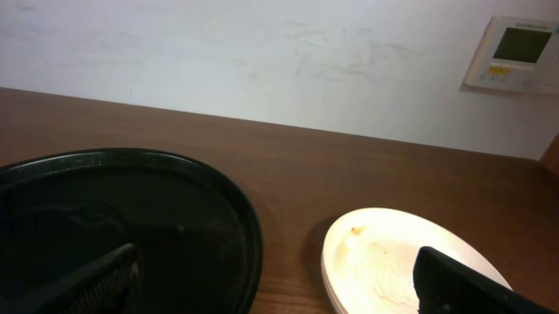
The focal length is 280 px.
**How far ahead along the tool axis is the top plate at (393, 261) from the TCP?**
17.0 cm forward.

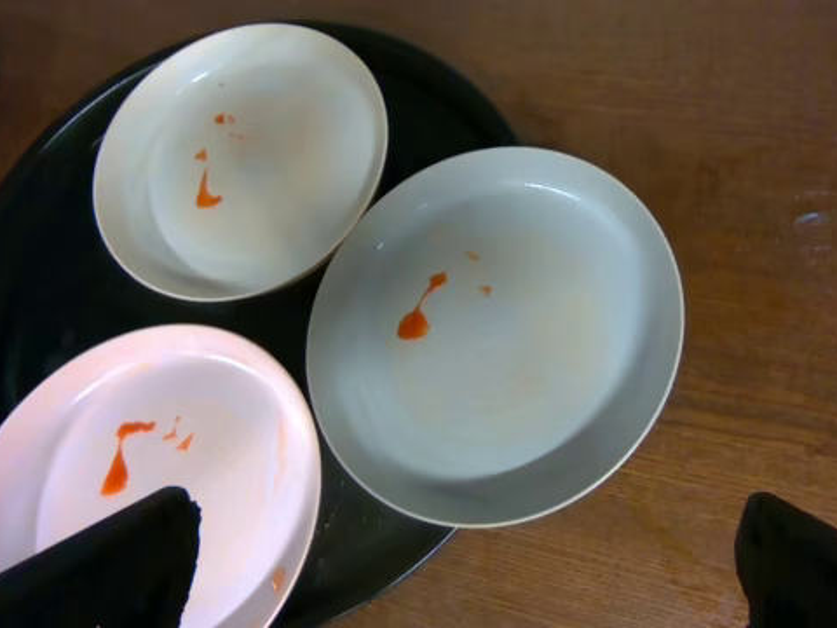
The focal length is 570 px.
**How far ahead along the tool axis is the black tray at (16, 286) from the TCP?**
25.8 cm forward.

